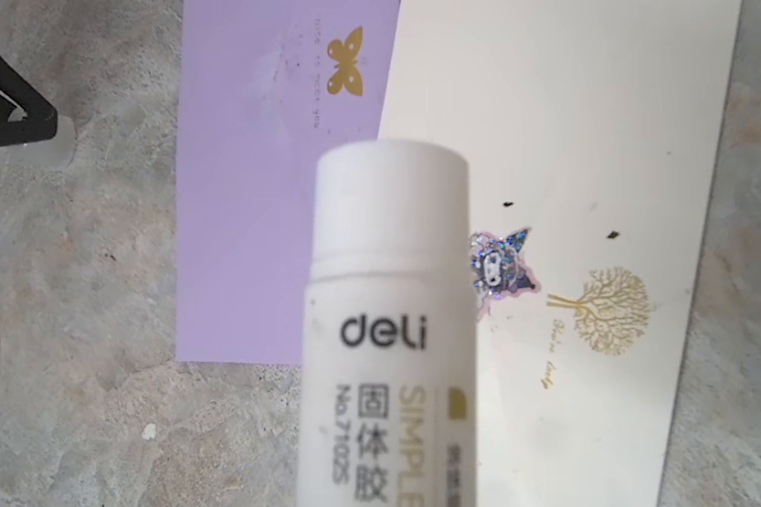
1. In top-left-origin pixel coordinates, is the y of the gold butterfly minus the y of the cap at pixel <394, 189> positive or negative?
Negative.
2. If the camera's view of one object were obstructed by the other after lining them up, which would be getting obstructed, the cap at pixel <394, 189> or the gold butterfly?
The gold butterfly.
